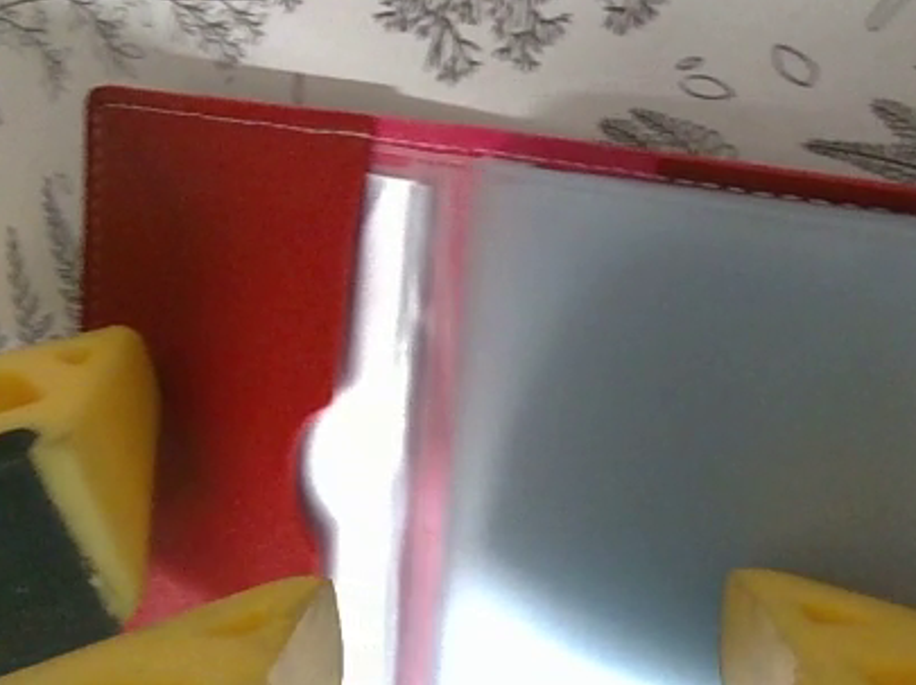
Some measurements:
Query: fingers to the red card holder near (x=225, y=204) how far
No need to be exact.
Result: 78 mm.
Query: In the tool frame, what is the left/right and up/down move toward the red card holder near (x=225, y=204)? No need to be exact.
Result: 46 mm to the left / 25 mm up.
